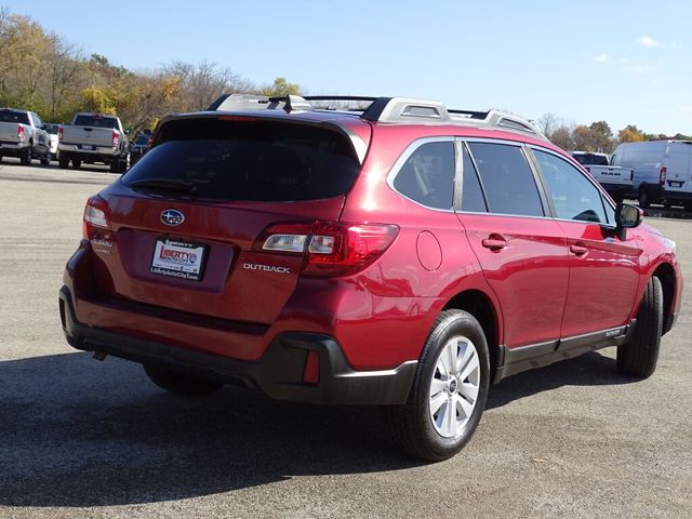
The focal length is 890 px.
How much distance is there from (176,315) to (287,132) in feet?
3.41

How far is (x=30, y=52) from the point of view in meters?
68.6

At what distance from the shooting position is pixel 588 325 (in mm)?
5965

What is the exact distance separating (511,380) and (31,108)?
6695 centimetres

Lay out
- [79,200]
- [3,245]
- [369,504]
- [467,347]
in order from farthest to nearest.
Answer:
[79,200]
[3,245]
[467,347]
[369,504]

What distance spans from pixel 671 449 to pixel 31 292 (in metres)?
5.97

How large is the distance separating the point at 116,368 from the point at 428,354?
268 centimetres

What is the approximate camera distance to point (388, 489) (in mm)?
4199

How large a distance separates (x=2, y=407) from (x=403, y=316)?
2449 mm

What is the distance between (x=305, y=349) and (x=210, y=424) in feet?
4.32

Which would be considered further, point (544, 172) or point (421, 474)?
point (544, 172)

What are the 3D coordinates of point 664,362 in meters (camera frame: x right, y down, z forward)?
(2.67, 0.86, 7.45)

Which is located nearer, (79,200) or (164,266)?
(164,266)

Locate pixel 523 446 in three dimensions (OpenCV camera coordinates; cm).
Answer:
(100, 105, 500)

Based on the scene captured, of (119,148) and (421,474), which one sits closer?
(421,474)

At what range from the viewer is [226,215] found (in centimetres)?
417

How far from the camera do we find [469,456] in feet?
15.7

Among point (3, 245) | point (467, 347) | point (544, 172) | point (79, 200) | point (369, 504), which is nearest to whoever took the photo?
point (369, 504)

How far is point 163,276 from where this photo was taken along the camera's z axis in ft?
14.2

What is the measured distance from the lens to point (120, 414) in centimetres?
507

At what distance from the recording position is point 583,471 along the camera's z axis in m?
4.63

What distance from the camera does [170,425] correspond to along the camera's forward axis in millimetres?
4957

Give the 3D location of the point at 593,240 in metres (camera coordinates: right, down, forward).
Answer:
(1.64, -0.13, 5.91)
